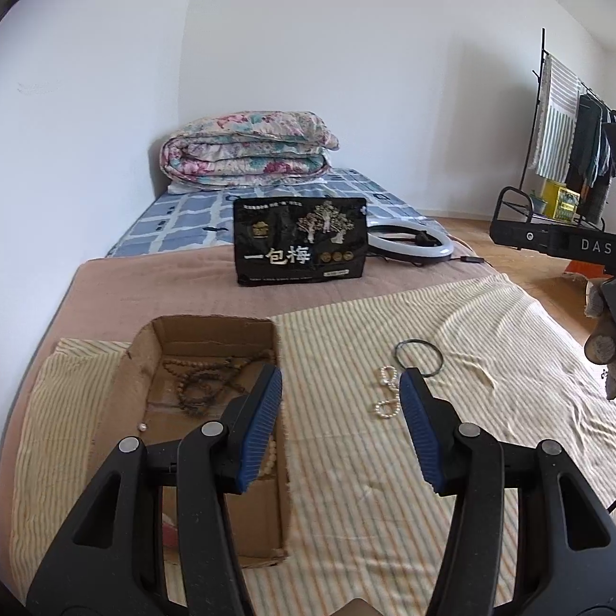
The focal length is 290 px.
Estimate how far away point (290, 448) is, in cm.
26.5
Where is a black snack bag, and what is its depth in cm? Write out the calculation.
Location: (285, 238)
Edges: (234, 242), (366, 236)
Size in pixels = √((366 − 234)² + (242 − 236)²) = 132 px
True size ≈ 23.3 cm
Distance = focal length × true size / size in pixels = 290 × 23.3 / 132 = 51.2 cm
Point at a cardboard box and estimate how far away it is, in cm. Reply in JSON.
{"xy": [143, 390], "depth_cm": 27.2}
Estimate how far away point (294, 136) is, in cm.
102.7
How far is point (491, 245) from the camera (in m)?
1.712
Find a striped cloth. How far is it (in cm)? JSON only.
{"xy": [549, 146], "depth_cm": 144.5}
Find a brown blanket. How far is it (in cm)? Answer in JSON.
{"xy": [112, 298], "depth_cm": 41.9}
